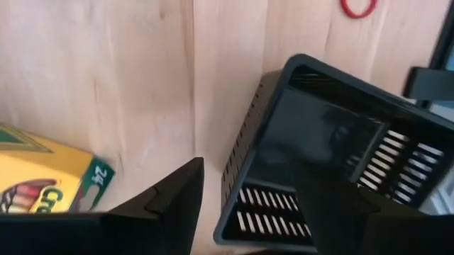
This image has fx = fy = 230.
(1) Which way, left or right, should the black basket located at (323, 119) be pushed, as seen from the camera, to bring it to the middle of the picture?
Solution: left
(2) If this photo were printed on thin paper and viewed from the back against a light, which side would the black basket located at (323, 119) be on, left or right?
Solution: left
